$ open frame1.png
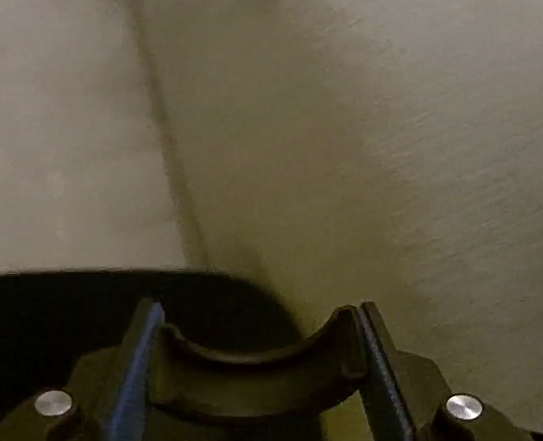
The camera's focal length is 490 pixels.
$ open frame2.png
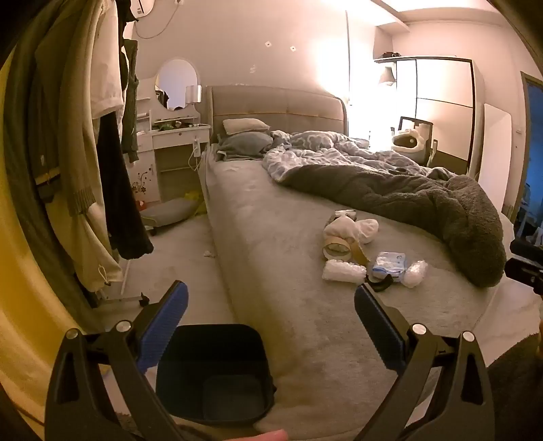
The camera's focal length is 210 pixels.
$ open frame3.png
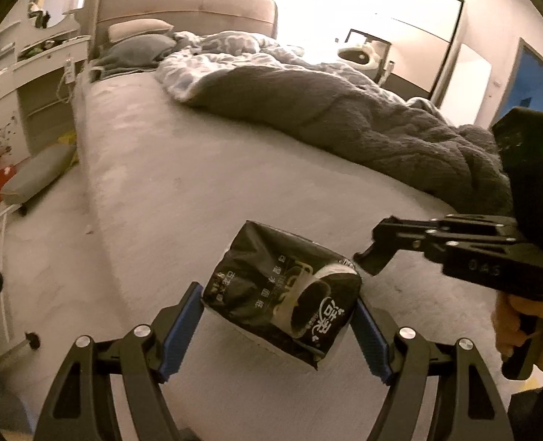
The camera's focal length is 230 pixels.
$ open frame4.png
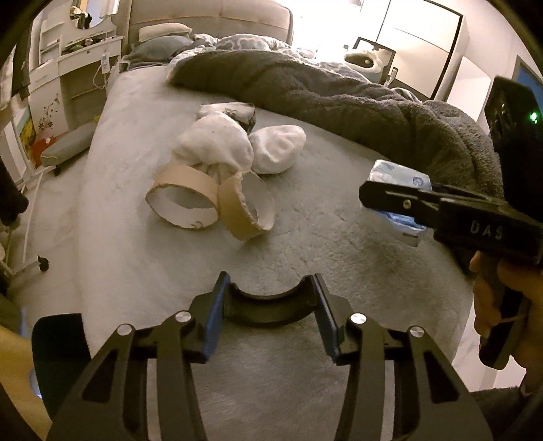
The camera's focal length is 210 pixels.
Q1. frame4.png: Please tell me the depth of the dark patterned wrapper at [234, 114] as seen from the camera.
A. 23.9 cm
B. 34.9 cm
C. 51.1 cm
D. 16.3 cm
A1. D

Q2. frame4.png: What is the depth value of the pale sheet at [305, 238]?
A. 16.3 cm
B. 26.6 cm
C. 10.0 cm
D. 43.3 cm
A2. A

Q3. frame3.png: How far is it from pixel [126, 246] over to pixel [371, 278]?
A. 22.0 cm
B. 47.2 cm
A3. A

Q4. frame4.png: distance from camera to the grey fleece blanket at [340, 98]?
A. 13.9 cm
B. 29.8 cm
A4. B

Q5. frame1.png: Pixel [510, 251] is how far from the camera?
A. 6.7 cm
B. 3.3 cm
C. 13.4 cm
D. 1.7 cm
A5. C

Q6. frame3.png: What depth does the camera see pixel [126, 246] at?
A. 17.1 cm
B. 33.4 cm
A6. A

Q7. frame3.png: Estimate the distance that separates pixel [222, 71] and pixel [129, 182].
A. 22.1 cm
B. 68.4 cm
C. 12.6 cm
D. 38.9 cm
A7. A

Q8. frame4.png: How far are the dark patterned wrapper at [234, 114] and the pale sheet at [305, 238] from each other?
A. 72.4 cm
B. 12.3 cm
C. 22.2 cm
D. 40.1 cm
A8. B

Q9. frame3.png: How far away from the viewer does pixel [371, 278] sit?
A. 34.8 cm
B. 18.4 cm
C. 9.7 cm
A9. B

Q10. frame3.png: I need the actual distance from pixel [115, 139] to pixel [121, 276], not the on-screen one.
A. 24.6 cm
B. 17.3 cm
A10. A

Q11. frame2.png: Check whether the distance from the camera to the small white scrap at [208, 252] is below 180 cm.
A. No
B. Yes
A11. B

